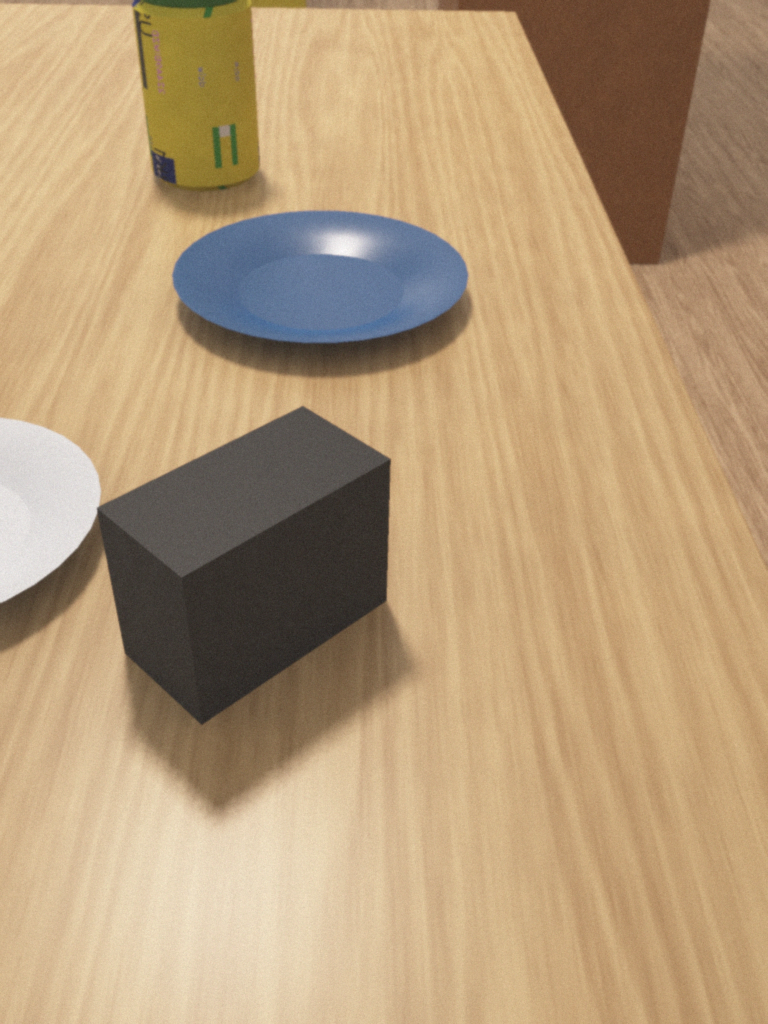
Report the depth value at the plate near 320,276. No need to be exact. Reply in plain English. The distance from the camera to the plate near 320,276 is 0.69m.
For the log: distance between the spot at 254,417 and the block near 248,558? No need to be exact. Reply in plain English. The straight-line distance between the spot at 254,417 and the block near 248,558 is 0.20m.
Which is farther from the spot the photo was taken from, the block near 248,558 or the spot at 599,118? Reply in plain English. As for the block near 248,558 and the spot at 599,118, the farther away is the spot at 599,118.
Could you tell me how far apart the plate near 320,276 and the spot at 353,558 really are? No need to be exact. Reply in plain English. From the plate near 320,276 to the spot at 353,558 it is 0.32m.
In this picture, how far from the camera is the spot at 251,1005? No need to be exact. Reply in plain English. The depth of the spot at 251,1005 is 0.32m.
